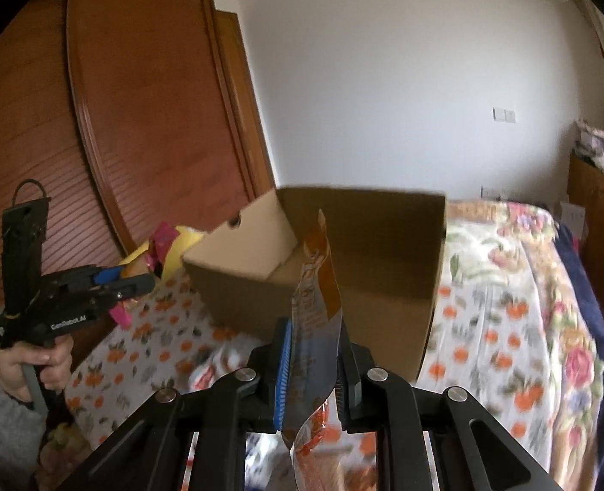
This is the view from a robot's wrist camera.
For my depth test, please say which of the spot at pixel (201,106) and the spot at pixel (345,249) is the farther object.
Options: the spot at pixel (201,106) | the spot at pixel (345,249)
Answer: the spot at pixel (201,106)
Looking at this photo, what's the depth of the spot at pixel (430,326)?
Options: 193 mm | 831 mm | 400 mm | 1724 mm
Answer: 193 mm
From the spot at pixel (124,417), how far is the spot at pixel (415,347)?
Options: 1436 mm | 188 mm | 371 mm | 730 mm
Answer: 371 mm
